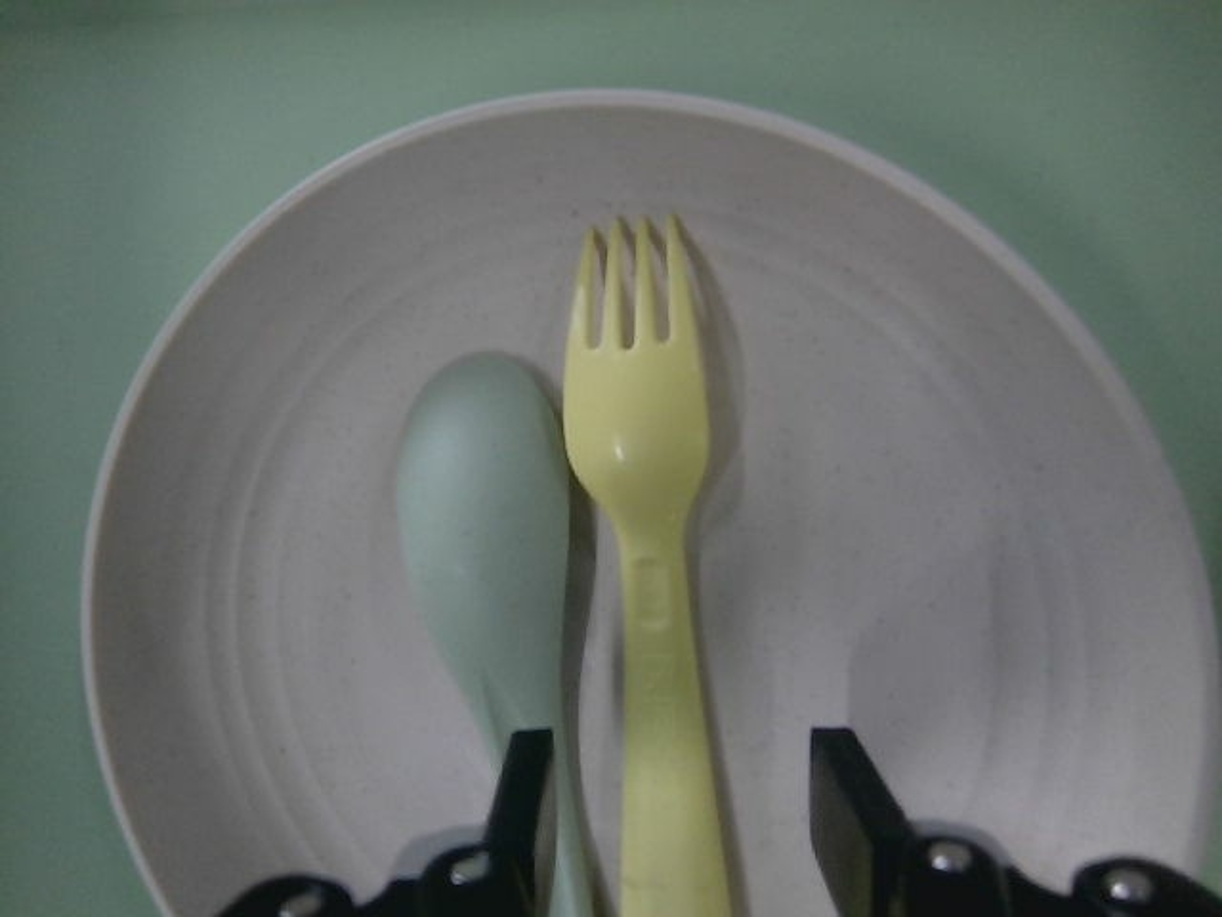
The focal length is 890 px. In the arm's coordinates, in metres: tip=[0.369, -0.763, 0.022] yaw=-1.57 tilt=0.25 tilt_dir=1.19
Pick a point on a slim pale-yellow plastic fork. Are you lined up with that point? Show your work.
Slim pale-yellow plastic fork: pixel (634, 373)
Where the gripper would land: (684, 772)
Offset right in the image ≈ -0.005 m
Offset up in the image ≈ 0.073 m
Image right, in the arm's axes = (cos(yaw), sin(yaw)) = (cos(-1.57), sin(-1.57)) = (0.001, -1.000)
Image up, in the arm's axes = (-sin(yaw), cos(yaw)) = (1.000, 0.001)
Move = offset right × image right + offset up × image up = -0.005 × (0.001, -1.000) + 0.073 × (1.000, 0.001) = (0.073, 0.005) m
Goal = tip + move = (0.369, -0.763) + (0.073, 0.005) = (0.442, -0.758) m
Distance to move = √(0.073² + 0.005²) = 0.073 m
Lined up (within 0.02 m)? 0.073 ≥ 0.02, so no
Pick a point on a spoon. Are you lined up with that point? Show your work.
Spoon: pixel (482, 459)
Where the gripper would land: (684, 772)
Offset right in the image ≈ -0.035 m
Offset up in the image ≈ 0.058 m
Image right, in the arm's axes = (cos(yaw), sin(yaw)) = (cos(-1.57), sin(-1.57)) = (0.001, -1.000)
Image up, in the arm's axes = (-sin(yaw), cos(yaw)) = (1.000, 0.001)
Move = offset right × image right + offset up × image up = -0.035 × (0.001, -1.000) + 0.058 × (1.000, 0.001) = (0.058, 0.035) m
Goal = tip + move = (0.369, -0.763) + (0.058, 0.035) = (0.427, -0.728) m
Distance to move = √(0.058² + 0.035²) = 0.068 m
Lined up (within 0.02 m)? 0.068 ≥ 0.02, so no
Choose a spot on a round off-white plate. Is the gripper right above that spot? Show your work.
Round off-white plate: pixel (948, 564)
Where the gripper would land: (684, 772)
Offset right in the image ≈ 0.048 m
Offset up in the image ≈ 0.038 m
Image right, in the arm's axes = (cos(yaw), sin(yaw)) = (cos(-1.57), sin(-1.57)) = (0.001, -1.000)
Image up, in the arm's axes = (-sin(yaw), cos(yaw)) = (1.000, 0.001)
Move = offset right × image right + offset up × image up = 0.048 × (0.001, -1.000) + 0.038 × (1.000, 0.001) = (0.038, -0.048) m
Goal = tip + move = (0.369, -0.763) + (0.038, -0.048) = (0.407, -0.811) m
Distance to move = √(0.038² + (-0.048)²) = 0.061 m
Lined up (within 0.02 m)? 0.061 ≥ 0.02, so no
